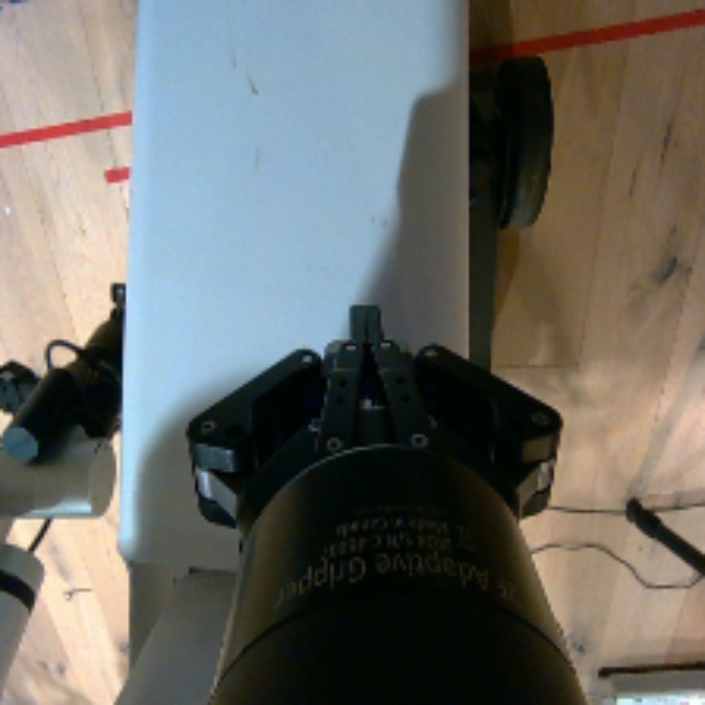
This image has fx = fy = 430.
(1) Can you tell how far the black wheel near x=524, y=121 is from the camera?
Solution: approximately 51.0 cm
(2) How much is the width of the black wheel near x=524, y=121?
Solution: approximately 5.8 cm
